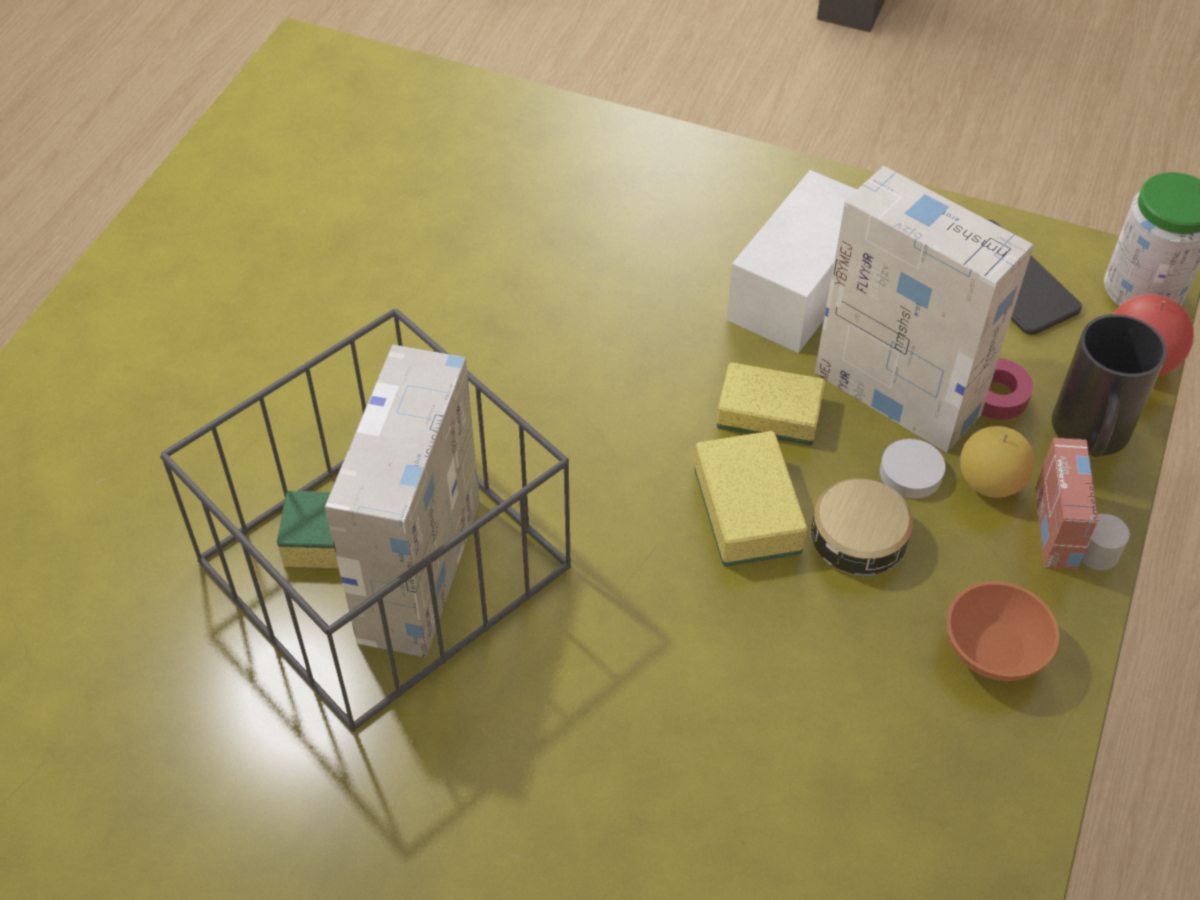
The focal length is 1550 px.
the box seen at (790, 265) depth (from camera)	4.8 feet.
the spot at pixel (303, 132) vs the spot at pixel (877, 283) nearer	The spot at pixel (877, 283).
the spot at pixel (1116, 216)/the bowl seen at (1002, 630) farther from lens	The spot at pixel (1116, 216).
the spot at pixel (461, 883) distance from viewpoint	3.8 feet.
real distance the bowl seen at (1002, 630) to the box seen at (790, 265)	1.3 feet.
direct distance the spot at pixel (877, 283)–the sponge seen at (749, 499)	0.7 feet.
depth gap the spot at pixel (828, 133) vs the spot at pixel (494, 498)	4.4 feet.
